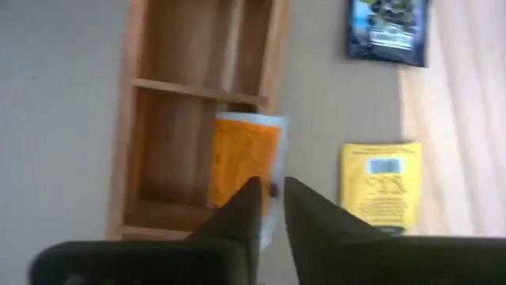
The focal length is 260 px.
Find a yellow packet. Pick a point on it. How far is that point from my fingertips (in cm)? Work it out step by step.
Where the fingertips would meet: at (276, 187), depth ~ 10.9 cm
Yellow packet: at (382, 166), depth ~ 19.5 cm
Forward = object depth - fingertip depth = 19.5 - 10.9 = 8.6 cm
Right of the fingertips ~ 8.9 cm
Down from the fingertips ~ -0.1 cm
Total distance = sqrt(forward**2 + right**2 + down**2) = sqrt(8.6**2 + 8.9**2 + (-0.1)**2) = 12.4 cm
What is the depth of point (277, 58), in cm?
13.5
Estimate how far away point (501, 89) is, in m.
0.209
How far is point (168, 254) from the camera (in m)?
0.035
